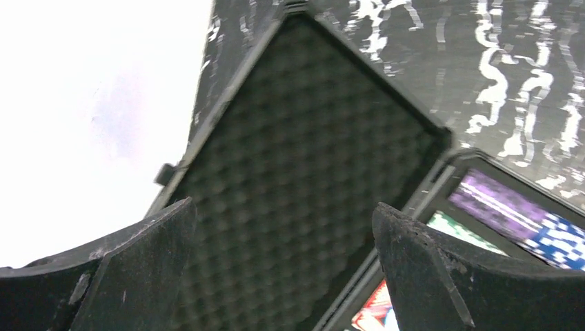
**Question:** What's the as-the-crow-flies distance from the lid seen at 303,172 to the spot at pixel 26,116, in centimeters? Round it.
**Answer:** 28

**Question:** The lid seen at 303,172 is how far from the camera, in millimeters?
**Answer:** 279

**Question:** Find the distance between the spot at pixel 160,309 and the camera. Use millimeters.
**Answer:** 109

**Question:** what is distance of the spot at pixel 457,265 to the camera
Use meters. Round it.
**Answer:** 0.07

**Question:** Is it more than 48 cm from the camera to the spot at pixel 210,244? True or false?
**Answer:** false

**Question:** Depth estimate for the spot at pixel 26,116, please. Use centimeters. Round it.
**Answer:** 29

